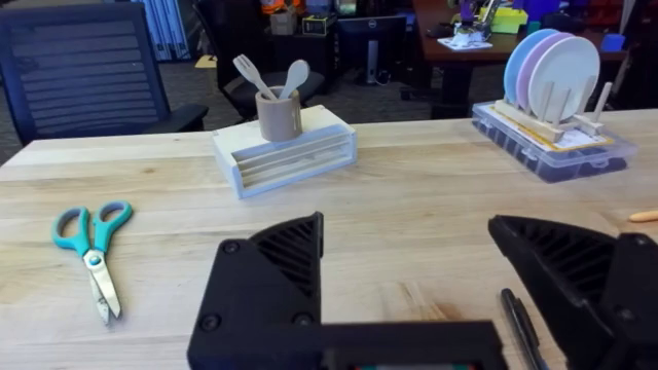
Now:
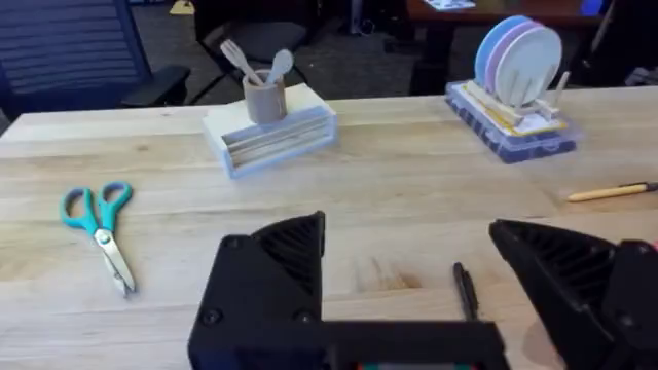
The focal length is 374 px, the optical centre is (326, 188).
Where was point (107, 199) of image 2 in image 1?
[104, 219]
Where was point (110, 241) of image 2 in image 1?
[100, 262]
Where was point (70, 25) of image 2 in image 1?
[96, 68]
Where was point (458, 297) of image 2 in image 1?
[511, 332]
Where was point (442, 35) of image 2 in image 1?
[461, 73]
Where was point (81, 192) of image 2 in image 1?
[78, 212]
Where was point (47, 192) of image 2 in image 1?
[44, 214]
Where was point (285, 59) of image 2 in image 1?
[301, 68]
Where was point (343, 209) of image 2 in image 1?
[365, 230]
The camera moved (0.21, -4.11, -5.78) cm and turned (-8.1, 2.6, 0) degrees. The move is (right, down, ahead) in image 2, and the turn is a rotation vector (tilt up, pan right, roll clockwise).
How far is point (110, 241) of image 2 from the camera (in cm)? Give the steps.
In image 1: (100, 262)
Lens distortion: small
Corrected for the turn = (100, 262) rotated by (8.1, -2.6, 0) degrees = (81, 210)
Parallax in y = 210 - 241 = -31 px
Pixels from centre = 210 - 188 = 22 px
Depth = (focal length × move down - pixels from centre × move ahead) / parallax = (374 × (-4.11) - 22 × (-5.78)) / (-31) = (-1537.14 - (-127.16)) / (-31) = -1409.98 / (-31) = 45.5 cm
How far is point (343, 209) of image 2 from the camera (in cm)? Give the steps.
In image 1: (365, 230)
Lens distortion: small
Corrected for the turn = (365, 230) rotated by (8.1, -2.6, 0) degrees = (348, 177)
Parallax in y = 177 - 209 = -32 px
Pixels from centre = 177 - 188 = -11 px
Depth = (focal length × move down - pixels from centre × move ahead) / parallax = (374 × (-4.11) - (-11) × (-5.78)) / (-32) = (-1537.14 - 63.58) / (-32) = -1600.72 / (-32) = 50.0 cm
